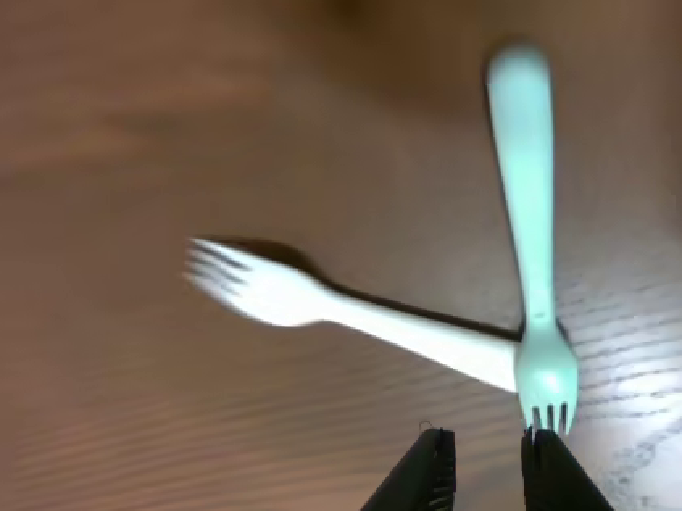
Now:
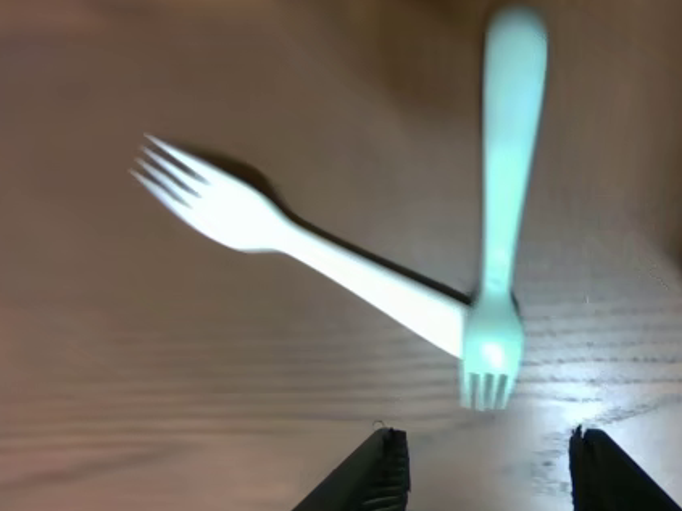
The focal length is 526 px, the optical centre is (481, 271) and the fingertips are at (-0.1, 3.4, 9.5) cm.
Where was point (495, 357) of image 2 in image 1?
[552, 386]
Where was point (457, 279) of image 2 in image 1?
[501, 318]
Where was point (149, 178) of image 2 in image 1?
[197, 275]
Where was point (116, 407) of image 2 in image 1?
[204, 484]
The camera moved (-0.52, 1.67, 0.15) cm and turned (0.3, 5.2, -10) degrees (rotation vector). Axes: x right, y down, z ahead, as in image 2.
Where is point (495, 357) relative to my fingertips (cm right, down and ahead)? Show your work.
In image 1: (552, 386)
Lens distortion: small
Without the rotation = (552, 386) rotated by (-0.3, -5.2, 10) degrees = (483, 395)
Shift in y = 395 − 357 = 38 px
Pixels from centre = 395 − 271 = 124 px
Depth = (focal length × move down − pixels from centre × move ahead) ÷ shift = (526 × 1.67 − 124 × 0.15) ÷ 38 = (878.42 − 18.6) ÷ 38 = 859.82 ÷ 38 = 22.6 cm
Right of the camera = (x − centre x) × depth ÷ focal length = (495 − 481) × 22.6 ÷ 526 = 0.6 cm
Down from the camera = (y − centre y) × depth ÷ focal length = (357 − 271) × 22.6 ÷ 526 = 3.7 cm
Offset = (right, down, depth) − fingertips = (0.6, 3.7, 22.6) − (-0.1, 3.4, 9.5) = (0.7, 0.3, 13.1) cm
Between the fingers? no
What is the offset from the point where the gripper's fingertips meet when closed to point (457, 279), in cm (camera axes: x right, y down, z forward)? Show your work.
In image 1: (501, 318)
Lens distortion: small
Without the rotation = (501, 318) rotated by (-0.3, -5.2, 10) degrees = (445, 319)
Shift in y = 319 − 279 = 40 px
Pixels from centre = 319 − 271 = 48 px
Depth = (focal length × move down − pixels from centre × move ahead) ÷ shift = (526 × 1.67 − 48 × 0.15) ÷ 40 = (878.42 − 7.2) ÷ 40 = 871.22 ÷ 40 = 21.8 cm
Right of the camera = (x − centre x) × depth ÷ focal length = (457 − 481) × 21.8 ÷ 526 = -1.0 cm
Down from the camera = (y − centre y) × depth ÷ focal length = (279 − 271) × 21.8 ÷ 526 = 0.3 cm
Offset = (right, down, depth) − fingertips = (-1.0, 0.3, 21.8) − (-0.1, 3.4, 9.5) = (-0.9, -3.1, 12.3) cm
Between the fingers? no
